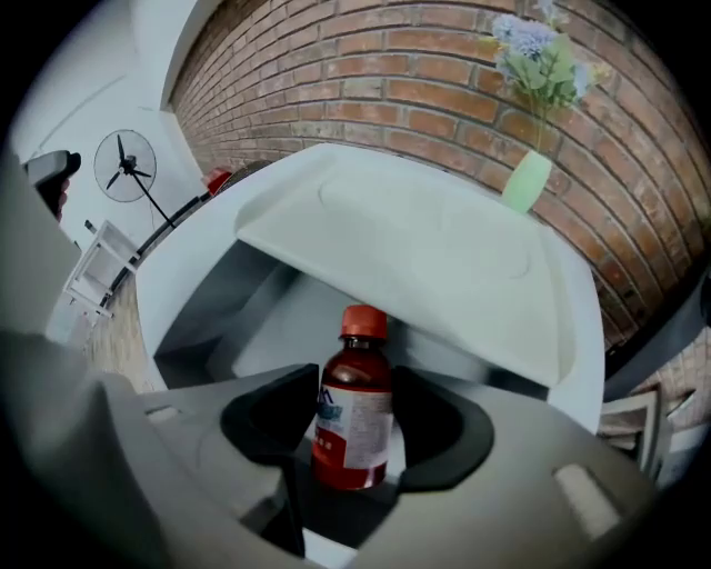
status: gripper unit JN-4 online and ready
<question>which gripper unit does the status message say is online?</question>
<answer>the status message says unit JN-4 is online.</answer>
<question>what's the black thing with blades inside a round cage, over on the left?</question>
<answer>a fan</answer>
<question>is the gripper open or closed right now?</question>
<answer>closed around a bottle</answer>
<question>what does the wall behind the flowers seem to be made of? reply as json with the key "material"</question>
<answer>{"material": "brick"}</answer>
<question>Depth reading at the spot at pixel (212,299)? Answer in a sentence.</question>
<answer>The estimated depth of the spot at pixel (212,299) from the camera is 11.2 centimetres.</answer>
